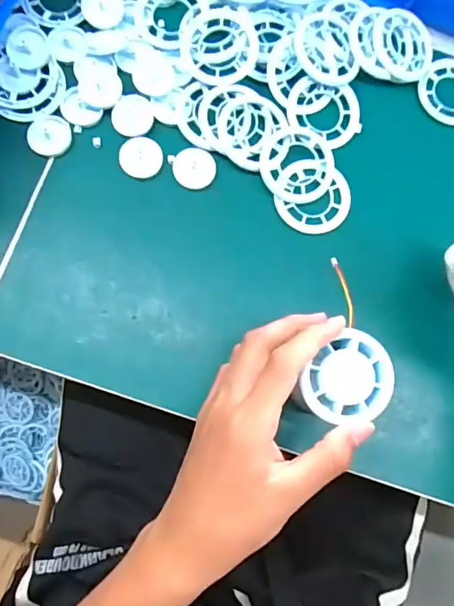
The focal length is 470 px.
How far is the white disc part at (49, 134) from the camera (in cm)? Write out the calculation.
Endpoints: (26, 136), (72, 136)
Physical span ≈ 3.4 cm
Apparent span = 72 - 26 = 46 px
Depth = focal length * physical span / apparent span = 470 * 3.4 / 46 = 34.7 cm
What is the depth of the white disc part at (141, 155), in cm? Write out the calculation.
Endpoints: (118, 157), (164, 157)
Physical span ≈ 3.4 cm
Apparent span = 164 - 118 = 46 px
Depth = focal length * physical span / apparent span = 470 * 3.4 / 46 = 34.7 cm
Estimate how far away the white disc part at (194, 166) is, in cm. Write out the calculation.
Endpoints: (171, 168), (216, 168)
Physical span ≈ 3.4 cm
Apparent span = 216 - 171 = 45 px
Depth = focal length * physical span / apparent span = 470 * 3.4 / 45 = 35.5 cm
